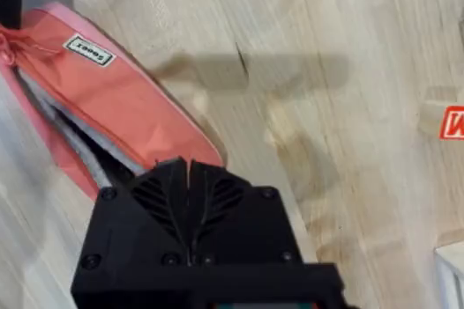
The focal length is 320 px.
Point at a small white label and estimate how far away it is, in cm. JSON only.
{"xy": [78, 45], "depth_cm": 25.2}
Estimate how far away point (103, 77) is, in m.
0.241
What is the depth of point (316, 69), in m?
0.296
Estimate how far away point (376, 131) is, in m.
0.309
